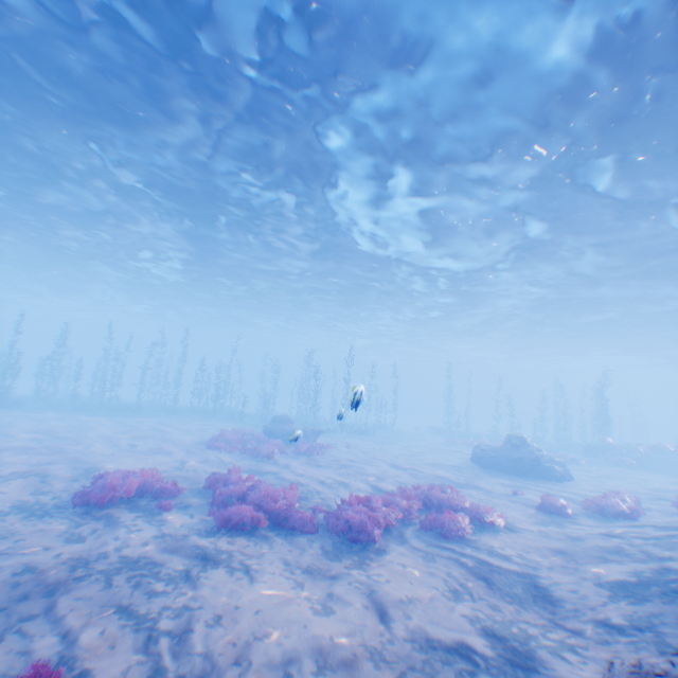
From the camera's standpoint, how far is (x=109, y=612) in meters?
4.95

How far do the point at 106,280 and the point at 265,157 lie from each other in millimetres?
30106

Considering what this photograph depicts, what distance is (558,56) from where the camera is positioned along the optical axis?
29.3ft

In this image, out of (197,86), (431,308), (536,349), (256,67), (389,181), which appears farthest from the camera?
(536,349)

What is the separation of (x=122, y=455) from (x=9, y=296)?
53278 millimetres

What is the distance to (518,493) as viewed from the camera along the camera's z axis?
14.3 metres

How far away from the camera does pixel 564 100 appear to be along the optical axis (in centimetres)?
1013

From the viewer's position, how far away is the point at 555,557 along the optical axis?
7.92 metres

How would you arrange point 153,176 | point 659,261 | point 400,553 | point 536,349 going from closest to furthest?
point 400,553 < point 153,176 < point 659,261 < point 536,349

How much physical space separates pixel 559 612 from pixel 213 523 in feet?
24.0

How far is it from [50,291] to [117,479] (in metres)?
47.7

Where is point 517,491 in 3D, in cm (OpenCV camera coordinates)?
(756, 644, 1435)

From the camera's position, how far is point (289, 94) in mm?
10891

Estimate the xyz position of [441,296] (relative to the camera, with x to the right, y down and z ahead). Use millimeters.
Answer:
(8929, -3747, 29609)

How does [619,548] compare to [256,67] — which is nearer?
[619,548]

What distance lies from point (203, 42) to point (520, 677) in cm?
1496

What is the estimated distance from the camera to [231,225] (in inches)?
797

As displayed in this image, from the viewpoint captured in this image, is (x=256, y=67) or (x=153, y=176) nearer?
(x=256, y=67)

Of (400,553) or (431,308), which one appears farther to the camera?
(431,308)

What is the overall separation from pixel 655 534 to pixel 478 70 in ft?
43.3

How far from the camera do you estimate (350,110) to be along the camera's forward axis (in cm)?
1127

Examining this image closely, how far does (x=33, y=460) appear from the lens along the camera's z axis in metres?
12.2

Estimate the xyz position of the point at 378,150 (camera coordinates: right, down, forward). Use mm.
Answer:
(1521, -7198, 12977)
